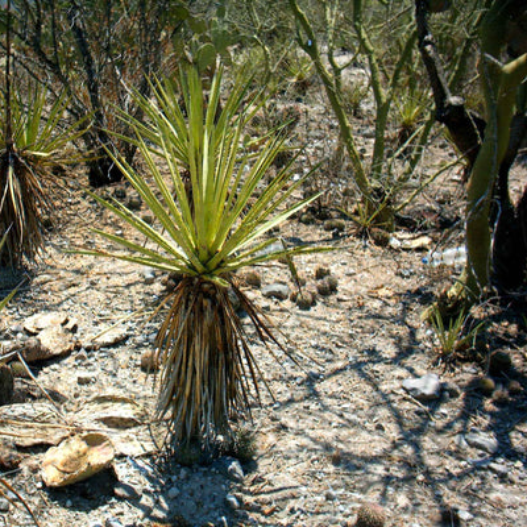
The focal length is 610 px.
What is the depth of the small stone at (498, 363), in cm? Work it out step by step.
Edge pixels: (499, 350), (499, 376)
Actual span ≈ 14.5 cm
Span in the image = 376 - 350 = 26 px
Depth = focal length * actual span / span in the image = 610 * 14.5 / 26 = 340.2 cm
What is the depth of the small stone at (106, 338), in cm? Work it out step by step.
Edge pixels: (89, 343), (128, 334)
Actual span ≈ 24.3 cm
Span in the image = sqrt((128 - 89)^2 + (343 - 334)^2) = 40 px
Depth = focal length * actual span / span in the image = 610 * 24.3 / 40 = 370.6 cm
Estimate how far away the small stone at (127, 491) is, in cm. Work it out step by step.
Edge pixels: (113, 487), (138, 496)
Actual span ≈ 10.7 cm
Span in the image = sqrt((138 - 113)^2 + (496 - 487)^2) = 27 px
Depth = focal length * actual span / span in the image = 610 * 10.7 / 27 = 241.7 cm
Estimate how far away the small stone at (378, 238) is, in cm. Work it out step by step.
Edge pixels: (369, 236), (390, 236)
Actual span ≈ 16.9 cm
Span in the image = 390 - 369 = 21 px
Depth = focal length * actual span / span in the image = 610 * 16.9 / 21 = 490.9 cm
